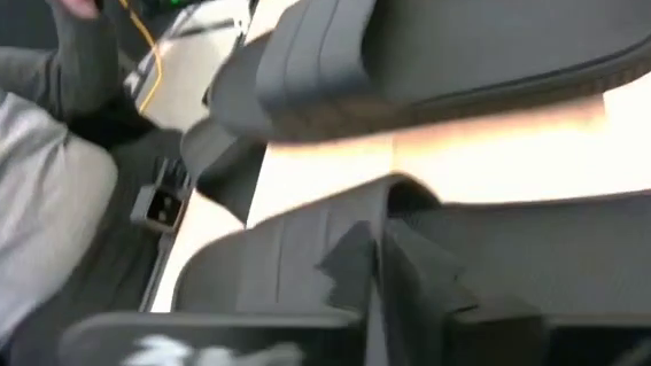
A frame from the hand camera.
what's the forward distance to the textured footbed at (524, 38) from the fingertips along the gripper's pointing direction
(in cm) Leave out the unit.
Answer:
9.2
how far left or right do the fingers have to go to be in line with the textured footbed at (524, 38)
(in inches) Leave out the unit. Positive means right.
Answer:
3.0
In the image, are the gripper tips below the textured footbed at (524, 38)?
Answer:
yes
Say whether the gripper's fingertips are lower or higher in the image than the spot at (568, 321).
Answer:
higher
